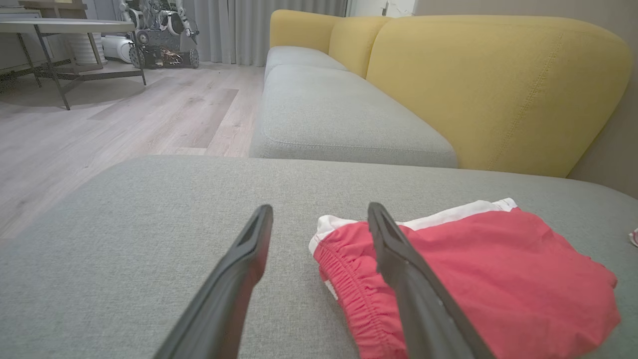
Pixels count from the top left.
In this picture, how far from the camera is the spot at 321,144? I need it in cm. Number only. 58.6
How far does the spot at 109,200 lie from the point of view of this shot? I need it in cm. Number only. 29.0
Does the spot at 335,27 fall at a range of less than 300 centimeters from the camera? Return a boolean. True
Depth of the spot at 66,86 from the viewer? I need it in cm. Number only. 144.2
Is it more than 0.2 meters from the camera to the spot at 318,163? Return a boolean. True
